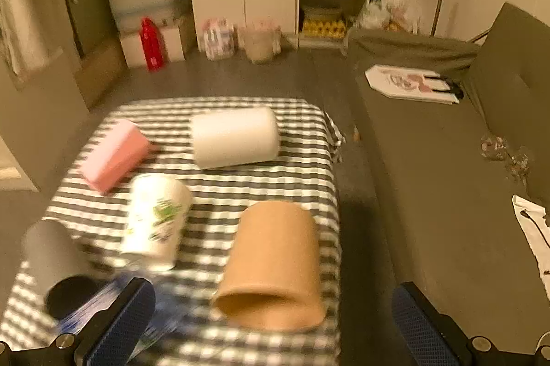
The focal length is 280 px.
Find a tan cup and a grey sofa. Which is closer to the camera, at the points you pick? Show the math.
Tan cup: at (272, 265), depth ~ 18.9 cm
Grey sofa: at (482, 176), depth ~ 61.6 cm
Depths: 18.9 < 61.6
Closer to the camera: tan cup
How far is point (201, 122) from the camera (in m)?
0.314
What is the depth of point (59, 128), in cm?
112.9
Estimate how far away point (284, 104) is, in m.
0.450
